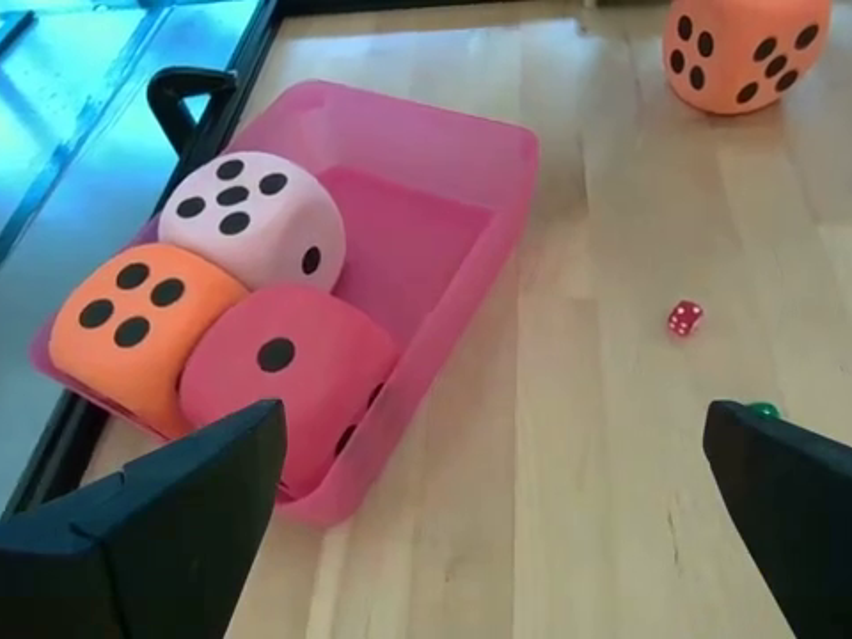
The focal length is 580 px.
In a y-up frame laid over the photo, is the y component of the offset vector from the red die @ 295,348 toward the pale pink die @ 251,215 negative or positive?
Positive
If you slide a sheet of paper down over the printed photo from its top edge, which of the red die @ 295,348 or the pale pink die @ 251,215 gets hidden first?
The pale pink die
